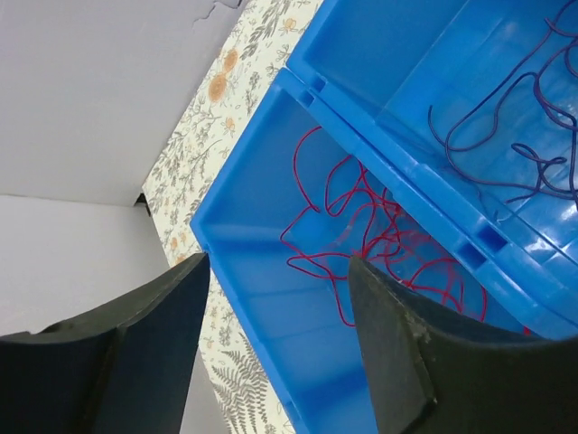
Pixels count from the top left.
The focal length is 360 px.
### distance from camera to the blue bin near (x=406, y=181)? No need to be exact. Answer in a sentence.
Seen from the camera, the blue bin near (x=406, y=181) lies at a depth of 17 cm.

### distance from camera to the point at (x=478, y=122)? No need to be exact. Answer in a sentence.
Seen from the camera, the point at (x=478, y=122) lies at a depth of 26 cm.

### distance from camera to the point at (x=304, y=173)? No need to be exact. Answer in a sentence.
Seen from the camera, the point at (x=304, y=173) lies at a depth of 31 cm.

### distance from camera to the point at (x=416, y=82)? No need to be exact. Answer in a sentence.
Seen from the camera, the point at (x=416, y=82) lies at a depth of 29 cm.

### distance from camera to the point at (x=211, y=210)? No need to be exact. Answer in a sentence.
Seen from the camera, the point at (x=211, y=210) lies at a depth of 29 cm.

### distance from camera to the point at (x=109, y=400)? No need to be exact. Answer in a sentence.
Seen from the camera, the point at (x=109, y=400) lies at a depth of 7 cm.

